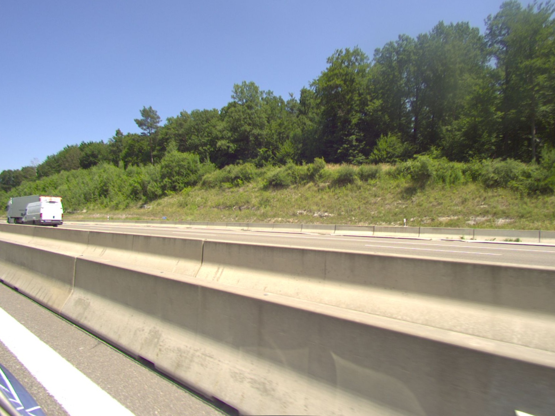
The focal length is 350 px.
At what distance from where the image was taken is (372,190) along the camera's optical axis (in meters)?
36.2

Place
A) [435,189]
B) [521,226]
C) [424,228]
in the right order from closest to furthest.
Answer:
[521,226], [424,228], [435,189]

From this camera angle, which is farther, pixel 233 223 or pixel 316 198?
pixel 233 223

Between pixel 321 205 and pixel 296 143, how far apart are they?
2895cm

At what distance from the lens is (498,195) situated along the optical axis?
27.8 m

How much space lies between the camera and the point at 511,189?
90.8 ft

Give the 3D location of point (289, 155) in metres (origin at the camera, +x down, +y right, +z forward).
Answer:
(-9.09, 2.18, 61.88)

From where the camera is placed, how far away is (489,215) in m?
26.3

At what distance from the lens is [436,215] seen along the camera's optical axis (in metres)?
28.7

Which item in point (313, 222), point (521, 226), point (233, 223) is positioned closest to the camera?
point (521, 226)

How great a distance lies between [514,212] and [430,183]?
850 centimetres

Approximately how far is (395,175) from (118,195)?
62.8 m

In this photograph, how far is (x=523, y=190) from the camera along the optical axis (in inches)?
1059

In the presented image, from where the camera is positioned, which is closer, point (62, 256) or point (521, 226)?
point (62, 256)

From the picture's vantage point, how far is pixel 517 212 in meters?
25.3

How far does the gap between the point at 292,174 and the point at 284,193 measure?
335 cm

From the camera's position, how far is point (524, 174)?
2757 cm

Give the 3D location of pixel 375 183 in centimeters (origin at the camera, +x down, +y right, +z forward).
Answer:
(-258, 1048, 3686)

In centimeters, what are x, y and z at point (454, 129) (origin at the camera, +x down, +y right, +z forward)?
(-1043, 2422, 4717)

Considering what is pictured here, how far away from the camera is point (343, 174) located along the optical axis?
39537 mm

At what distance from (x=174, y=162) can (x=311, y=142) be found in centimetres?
2599

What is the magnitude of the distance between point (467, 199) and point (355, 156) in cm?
2583

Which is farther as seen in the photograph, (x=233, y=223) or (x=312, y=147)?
(x=312, y=147)
